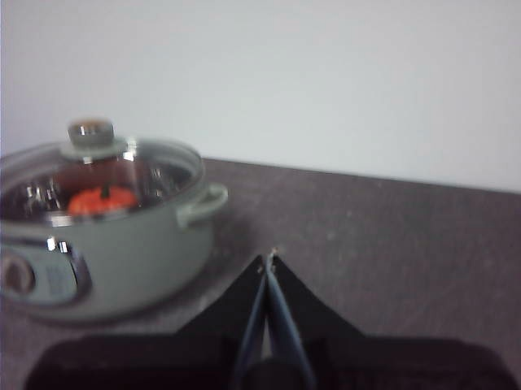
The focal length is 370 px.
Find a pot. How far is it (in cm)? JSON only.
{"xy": [106, 251], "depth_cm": 34.1}
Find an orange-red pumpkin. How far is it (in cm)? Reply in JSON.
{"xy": [102, 201], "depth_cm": 43.3}
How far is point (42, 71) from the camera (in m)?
0.933
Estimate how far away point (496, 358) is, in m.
0.056
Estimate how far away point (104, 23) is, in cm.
83.3
